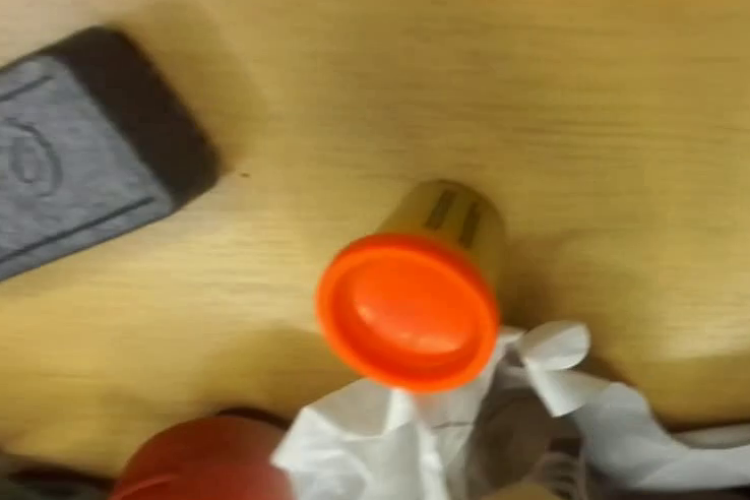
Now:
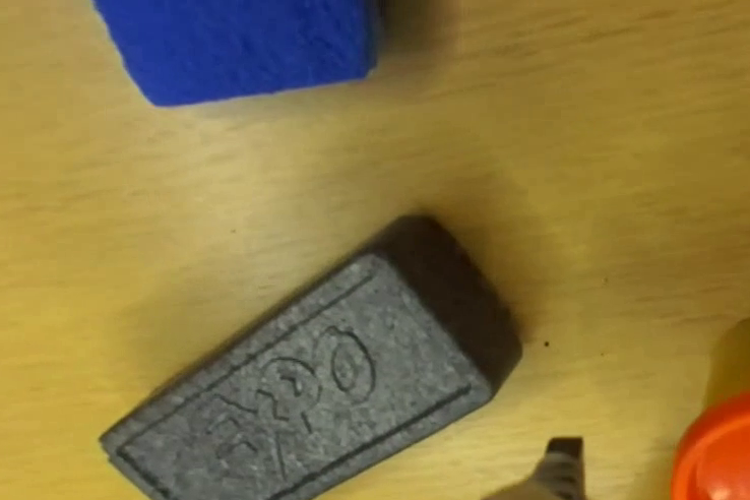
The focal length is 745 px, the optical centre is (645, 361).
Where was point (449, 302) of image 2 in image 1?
[136, 117]
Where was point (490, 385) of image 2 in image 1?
[173, 199]
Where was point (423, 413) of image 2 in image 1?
[108, 215]
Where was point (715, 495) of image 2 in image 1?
[360, 311]
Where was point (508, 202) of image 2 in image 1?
[206, 35]
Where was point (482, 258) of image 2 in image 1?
[180, 83]
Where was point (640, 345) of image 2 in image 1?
[333, 189]
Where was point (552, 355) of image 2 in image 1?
[250, 186]
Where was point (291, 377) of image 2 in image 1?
out of view
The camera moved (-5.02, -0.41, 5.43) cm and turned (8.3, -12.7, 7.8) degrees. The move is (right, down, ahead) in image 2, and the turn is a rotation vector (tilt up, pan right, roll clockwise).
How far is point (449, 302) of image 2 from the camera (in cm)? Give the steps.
In image 1: (136, 117)
Lens distortion: small
With the camera's turn undone = (136, 117) rotated by (-8.3, 12.7, -7.8) degrees = (342, 303)
Disparity in x = 342 - 449 = -107 px
Pixels from centre = 342 - 645 = -303 px
Depth = (focal length * move right - pixels from centre * move ahead) / disparity = (745 * (-5.02) - (-303) * 5.43) / (-107) = (-3739.9 - (-1645.29)) / (-107) = -2094.61 / (-107) = 19.6 cm
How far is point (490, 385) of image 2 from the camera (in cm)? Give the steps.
In image 1: (173, 199)
Lens distortion: small
With the camera's turn undone = (173, 199) rotated by (-8.3, 12.7, -7.8) degrees = (375, 367)
Disparity in x = 375 - 490 = -115 px
Pixels from centre = 375 - 645 = -270 px
Depth = (focal length * move right - pixels from centre * move ahead) / disparity = (745 * (-5.02) - (-270) * 5.43) / (-115) = (-3739.9 - (-1466.1)) / (-115) = -2273.8 / (-115) = 19.8 cm
